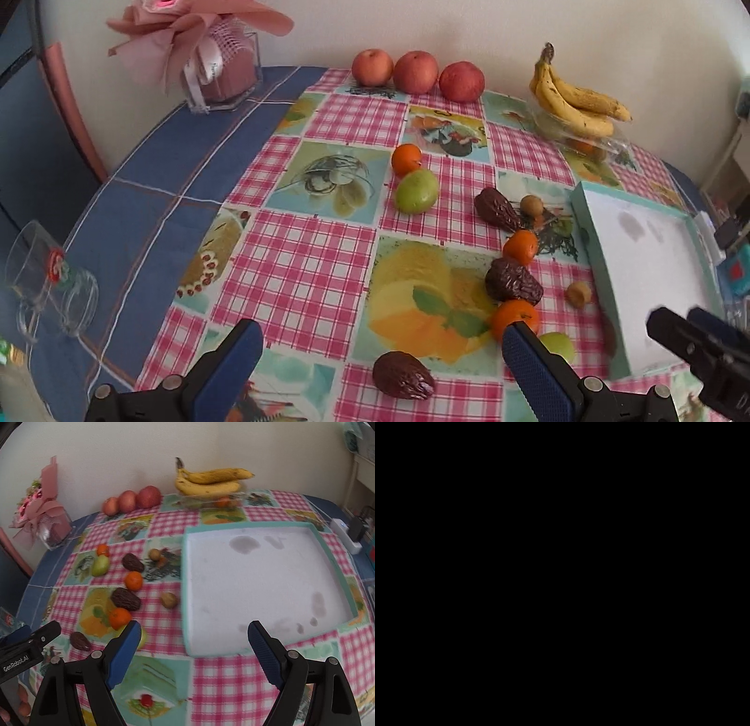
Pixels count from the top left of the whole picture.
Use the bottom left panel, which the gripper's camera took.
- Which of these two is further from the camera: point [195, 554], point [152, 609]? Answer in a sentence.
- Between point [195, 554] and point [152, 609], the object deeper in the scene is point [195, 554].
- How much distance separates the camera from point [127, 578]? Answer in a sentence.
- Along the camera's viewing axis, point [127, 578] is 255 millimeters out.
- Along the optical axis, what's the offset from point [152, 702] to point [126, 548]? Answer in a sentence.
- The distance from the camera to point [126, 548] exceeds that to point [152, 702] by 200 millimeters.
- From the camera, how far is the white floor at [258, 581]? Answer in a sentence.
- Relative to the camera, the white floor at [258, 581] sits at a depth of 238 millimeters.
